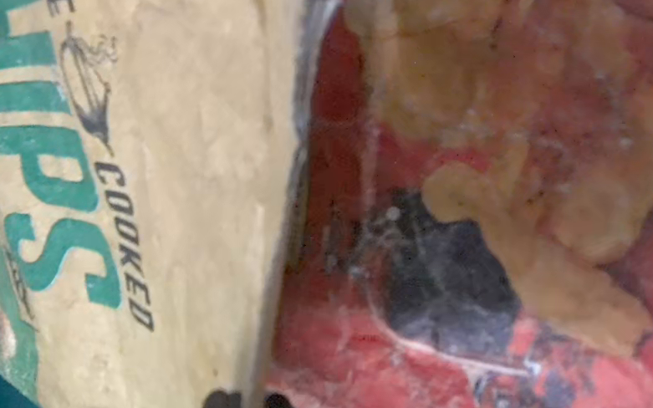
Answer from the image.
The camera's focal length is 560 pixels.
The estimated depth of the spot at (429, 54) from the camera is 11.9 centimeters.
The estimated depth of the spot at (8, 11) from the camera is 13.6 centimeters.
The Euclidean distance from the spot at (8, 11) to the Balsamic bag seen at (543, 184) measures 13.5 centimeters.
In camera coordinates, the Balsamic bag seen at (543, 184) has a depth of 11.7 centimeters.
